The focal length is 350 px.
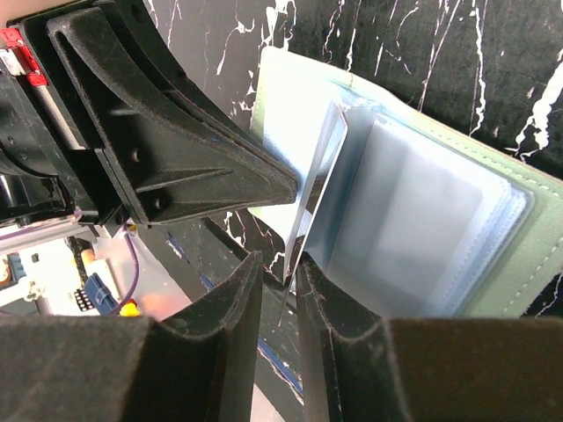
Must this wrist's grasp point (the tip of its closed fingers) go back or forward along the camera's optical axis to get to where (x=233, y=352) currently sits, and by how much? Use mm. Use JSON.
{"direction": "back", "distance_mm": 81}

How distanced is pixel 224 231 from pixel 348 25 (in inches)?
7.21

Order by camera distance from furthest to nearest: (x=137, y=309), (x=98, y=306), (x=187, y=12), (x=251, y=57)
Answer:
(x=98, y=306) > (x=137, y=309) > (x=187, y=12) > (x=251, y=57)

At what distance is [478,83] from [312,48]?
77 millimetres

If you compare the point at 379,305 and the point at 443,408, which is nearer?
the point at 443,408

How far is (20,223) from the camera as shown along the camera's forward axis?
0.376 metres

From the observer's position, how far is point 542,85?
10.1 cm

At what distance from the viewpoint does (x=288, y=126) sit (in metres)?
0.175

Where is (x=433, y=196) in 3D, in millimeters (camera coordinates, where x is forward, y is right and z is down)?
(131, 58, -7)

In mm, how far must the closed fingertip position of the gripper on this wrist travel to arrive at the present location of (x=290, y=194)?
42

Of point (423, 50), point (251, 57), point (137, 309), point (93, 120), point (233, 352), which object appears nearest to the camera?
point (233, 352)

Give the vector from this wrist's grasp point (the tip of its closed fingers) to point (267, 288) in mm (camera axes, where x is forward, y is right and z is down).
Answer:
(113, -9, 36)

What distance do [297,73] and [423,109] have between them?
0.205 ft

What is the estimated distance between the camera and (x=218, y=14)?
20.6 centimetres

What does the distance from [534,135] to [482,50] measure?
32 millimetres

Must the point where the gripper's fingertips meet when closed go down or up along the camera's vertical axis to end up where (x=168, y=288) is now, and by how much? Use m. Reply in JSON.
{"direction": "down", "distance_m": 0.076}

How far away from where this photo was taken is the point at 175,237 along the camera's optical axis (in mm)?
374

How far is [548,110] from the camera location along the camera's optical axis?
10.1 centimetres

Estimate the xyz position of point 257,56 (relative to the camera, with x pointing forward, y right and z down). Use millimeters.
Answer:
(191, -14, -88)

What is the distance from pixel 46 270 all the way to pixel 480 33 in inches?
42.45

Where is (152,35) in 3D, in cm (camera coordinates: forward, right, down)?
(15.9, -6.0, -8.3)

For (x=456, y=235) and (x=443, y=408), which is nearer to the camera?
(x=443, y=408)

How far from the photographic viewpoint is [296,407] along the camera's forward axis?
0.886ft

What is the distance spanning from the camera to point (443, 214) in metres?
0.129

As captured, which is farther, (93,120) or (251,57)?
(251,57)

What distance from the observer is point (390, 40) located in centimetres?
13.1

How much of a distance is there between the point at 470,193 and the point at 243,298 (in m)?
0.087
